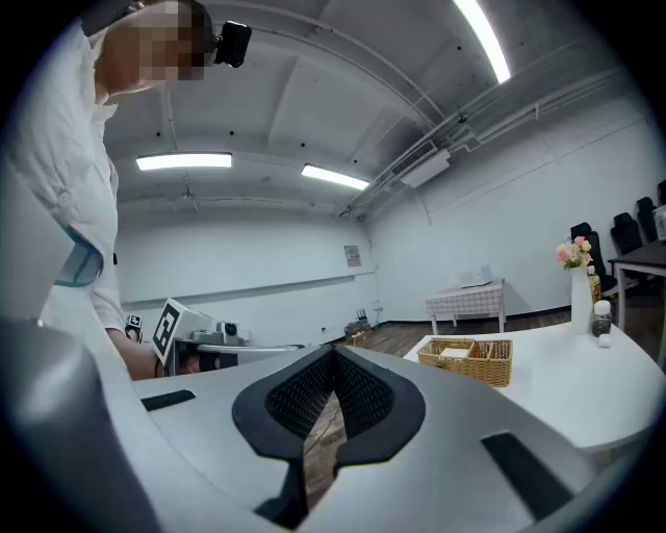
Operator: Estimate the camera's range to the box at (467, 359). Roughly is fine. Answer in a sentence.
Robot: It's about 0.3 metres away.
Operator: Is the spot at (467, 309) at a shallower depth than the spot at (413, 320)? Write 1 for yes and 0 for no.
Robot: 1
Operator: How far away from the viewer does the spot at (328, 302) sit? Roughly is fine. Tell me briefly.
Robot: 3.5 metres from the camera.
